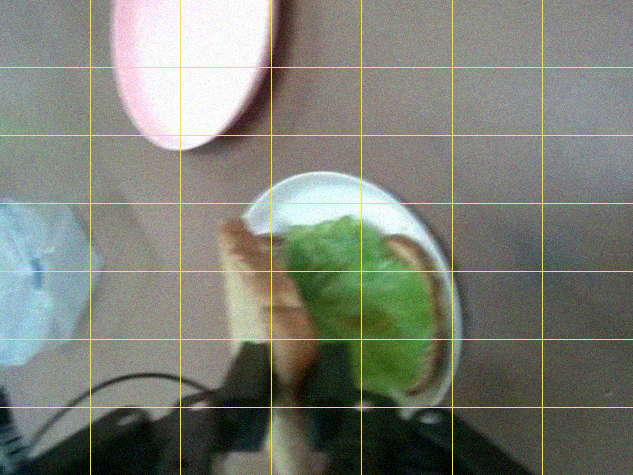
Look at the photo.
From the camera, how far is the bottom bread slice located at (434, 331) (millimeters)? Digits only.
216
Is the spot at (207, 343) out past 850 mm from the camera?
nope
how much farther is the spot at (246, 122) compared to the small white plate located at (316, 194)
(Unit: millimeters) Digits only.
45
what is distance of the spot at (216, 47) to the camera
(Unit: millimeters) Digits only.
315
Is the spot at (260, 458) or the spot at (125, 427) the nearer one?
spot at (125, 427)
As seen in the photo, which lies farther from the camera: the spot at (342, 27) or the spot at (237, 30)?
spot at (237, 30)
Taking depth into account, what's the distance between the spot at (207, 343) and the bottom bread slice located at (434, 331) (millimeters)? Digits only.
240
